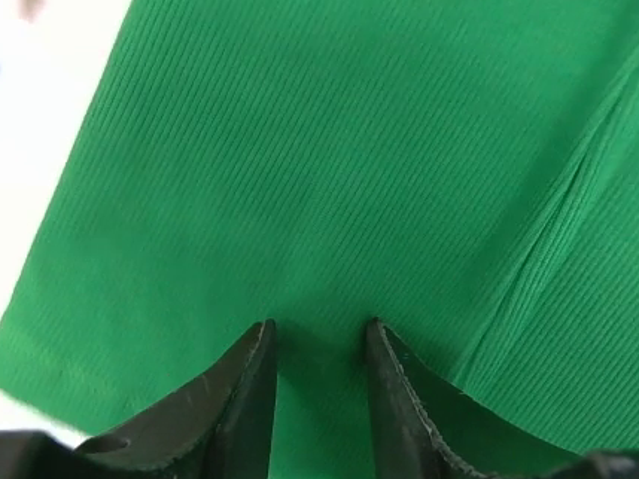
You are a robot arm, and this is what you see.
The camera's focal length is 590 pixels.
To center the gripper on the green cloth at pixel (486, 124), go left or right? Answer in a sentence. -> Relative to the end effector, the green cloth at pixel (486, 124) falls on the right.
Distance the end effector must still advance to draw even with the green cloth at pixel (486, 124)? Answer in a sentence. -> The axial distance from the jaws to the green cloth at pixel (486, 124) is 2.7 cm.
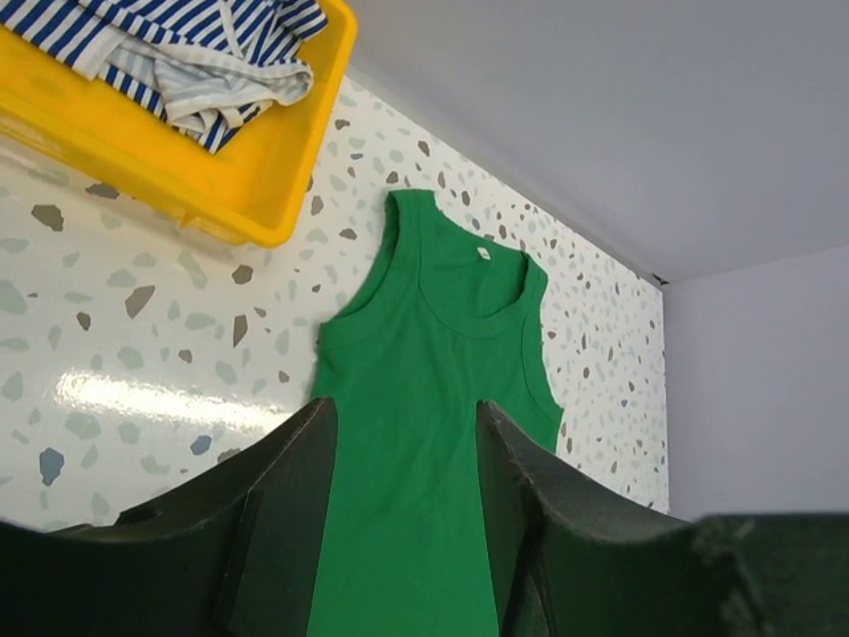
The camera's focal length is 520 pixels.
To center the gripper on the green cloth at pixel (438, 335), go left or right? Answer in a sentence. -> Relative to the end effector, the green cloth at pixel (438, 335) falls on the right.
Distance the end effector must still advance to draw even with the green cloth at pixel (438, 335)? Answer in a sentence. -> The axial distance from the jaws to the green cloth at pixel (438, 335) is 27.3 cm.
